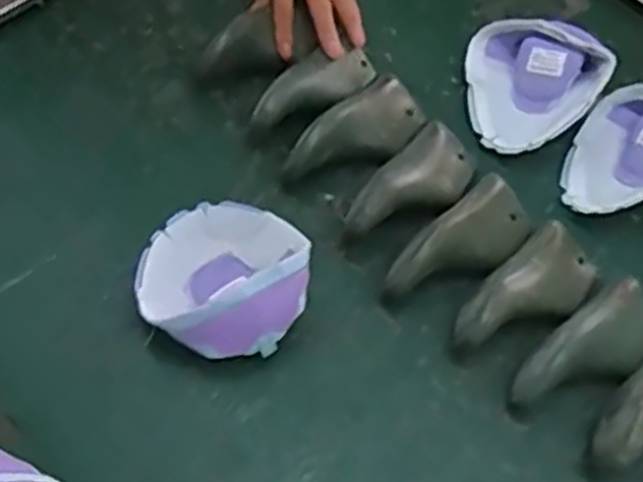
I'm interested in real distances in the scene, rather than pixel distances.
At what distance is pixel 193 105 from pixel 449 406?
0.37 m

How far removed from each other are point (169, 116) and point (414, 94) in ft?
0.81

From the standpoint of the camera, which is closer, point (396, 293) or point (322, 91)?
point (396, 293)

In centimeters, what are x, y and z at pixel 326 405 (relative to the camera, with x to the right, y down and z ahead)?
(0.4, 13.4, 66.1)

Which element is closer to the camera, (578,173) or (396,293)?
(396,293)

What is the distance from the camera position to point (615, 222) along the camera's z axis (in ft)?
2.50

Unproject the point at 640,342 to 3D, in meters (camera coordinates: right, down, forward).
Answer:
(0.263, 0.084, 0.676)

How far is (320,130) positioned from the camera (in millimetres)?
724

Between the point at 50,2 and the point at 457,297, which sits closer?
the point at 457,297

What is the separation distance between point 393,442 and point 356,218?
19.0 centimetres

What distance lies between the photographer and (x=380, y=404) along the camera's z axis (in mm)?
665

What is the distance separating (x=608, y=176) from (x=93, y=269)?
484mm

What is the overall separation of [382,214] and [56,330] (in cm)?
28.8

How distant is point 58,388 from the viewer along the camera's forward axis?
633 millimetres

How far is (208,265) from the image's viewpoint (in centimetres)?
69.1

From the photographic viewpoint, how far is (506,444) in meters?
0.66

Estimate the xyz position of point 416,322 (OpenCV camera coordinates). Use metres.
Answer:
(0.082, 0.071, 0.701)

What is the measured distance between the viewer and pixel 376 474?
635 millimetres

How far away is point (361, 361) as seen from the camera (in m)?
0.68

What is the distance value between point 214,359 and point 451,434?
7.85 inches

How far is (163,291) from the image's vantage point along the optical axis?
67.2cm
